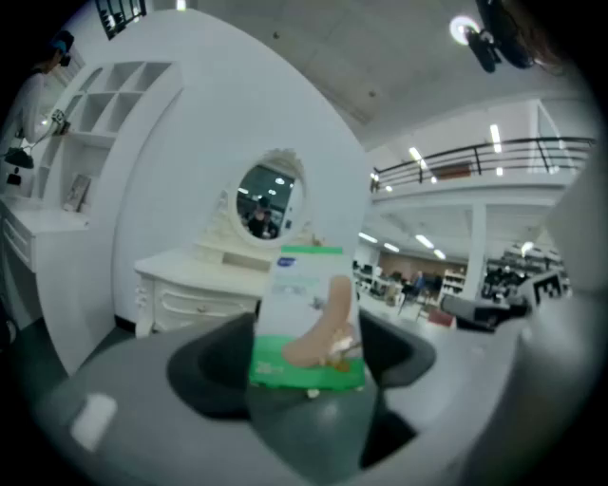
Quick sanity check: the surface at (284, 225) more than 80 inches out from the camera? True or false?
False.
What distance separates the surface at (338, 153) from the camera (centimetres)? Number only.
110.8
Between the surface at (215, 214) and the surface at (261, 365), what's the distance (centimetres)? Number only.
89.3
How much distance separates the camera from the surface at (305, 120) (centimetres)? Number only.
93.7
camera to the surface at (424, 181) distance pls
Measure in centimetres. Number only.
243.4
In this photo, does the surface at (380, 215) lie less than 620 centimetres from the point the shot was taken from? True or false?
True.
